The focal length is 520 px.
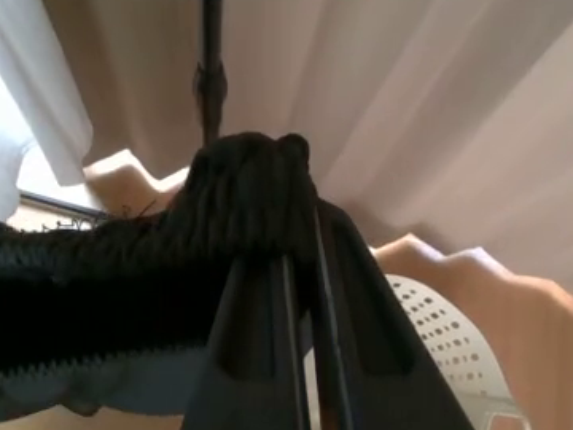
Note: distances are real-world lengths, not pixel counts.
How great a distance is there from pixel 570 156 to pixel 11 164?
981mm

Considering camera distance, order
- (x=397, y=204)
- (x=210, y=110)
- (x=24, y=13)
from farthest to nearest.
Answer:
(x=397, y=204)
(x=24, y=13)
(x=210, y=110)

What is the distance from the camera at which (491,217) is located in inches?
45.97

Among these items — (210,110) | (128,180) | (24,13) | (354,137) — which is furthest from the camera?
(128,180)

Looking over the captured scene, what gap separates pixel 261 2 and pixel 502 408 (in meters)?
0.824

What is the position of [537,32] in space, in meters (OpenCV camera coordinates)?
(0.303, -0.220, 0.647)

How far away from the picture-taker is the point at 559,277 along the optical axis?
1.395 metres

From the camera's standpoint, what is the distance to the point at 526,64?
2.261 ft

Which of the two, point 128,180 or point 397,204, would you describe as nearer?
point 397,204

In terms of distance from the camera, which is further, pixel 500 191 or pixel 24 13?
pixel 500 191

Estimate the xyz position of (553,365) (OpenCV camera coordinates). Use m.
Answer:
(0.705, 0.399, 1.383)

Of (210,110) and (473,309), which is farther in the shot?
(473,309)

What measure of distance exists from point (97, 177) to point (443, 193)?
870 millimetres

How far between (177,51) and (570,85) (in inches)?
22.96

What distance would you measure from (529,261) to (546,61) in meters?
0.798

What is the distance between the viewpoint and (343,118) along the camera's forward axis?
2.932ft

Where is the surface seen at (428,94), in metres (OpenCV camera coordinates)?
(0.224, -0.189, 0.834)

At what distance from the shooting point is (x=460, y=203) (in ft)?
3.743

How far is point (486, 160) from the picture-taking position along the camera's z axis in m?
0.920

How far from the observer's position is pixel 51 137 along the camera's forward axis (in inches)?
32.39

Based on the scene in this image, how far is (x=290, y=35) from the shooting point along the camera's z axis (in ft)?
2.648

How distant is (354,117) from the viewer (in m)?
0.870

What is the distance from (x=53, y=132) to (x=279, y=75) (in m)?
0.388
